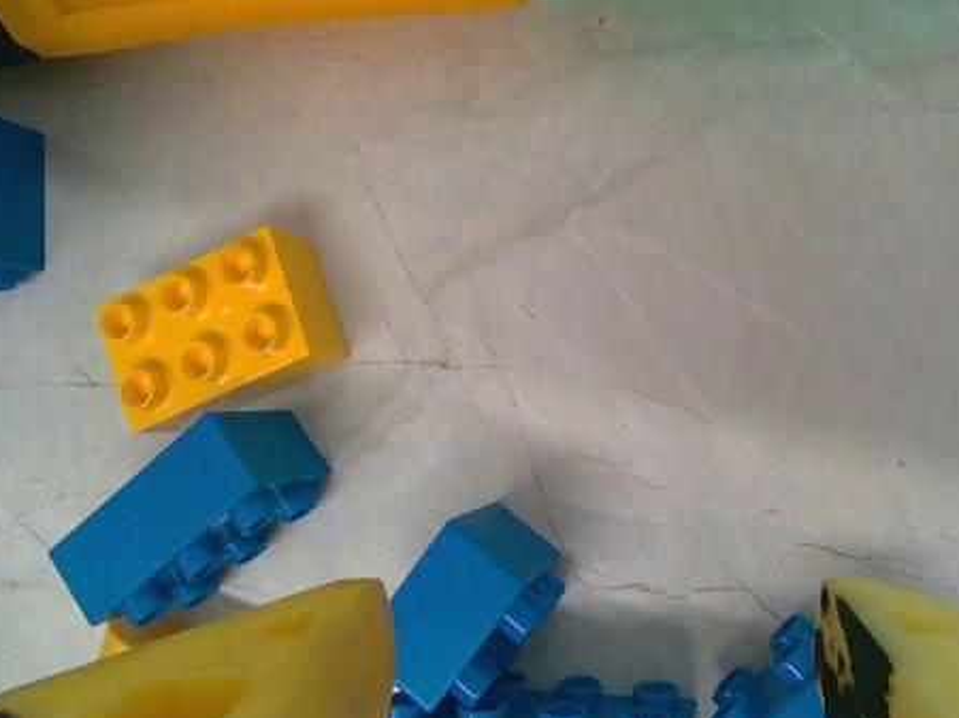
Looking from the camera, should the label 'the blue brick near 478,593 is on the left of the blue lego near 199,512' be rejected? yes
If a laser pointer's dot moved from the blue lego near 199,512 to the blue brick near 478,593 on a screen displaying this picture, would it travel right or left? right
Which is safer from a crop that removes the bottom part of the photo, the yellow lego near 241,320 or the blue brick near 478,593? the yellow lego
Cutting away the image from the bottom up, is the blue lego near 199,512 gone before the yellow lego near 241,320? yes
